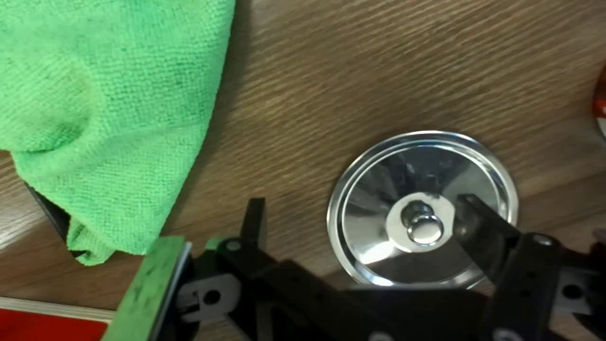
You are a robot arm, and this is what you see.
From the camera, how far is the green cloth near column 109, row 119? about 14.1 cm
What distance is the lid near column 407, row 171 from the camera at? about 17.6 cm
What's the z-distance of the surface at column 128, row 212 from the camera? about 17.5 cm
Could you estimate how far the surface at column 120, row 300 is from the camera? about 22.2 cm
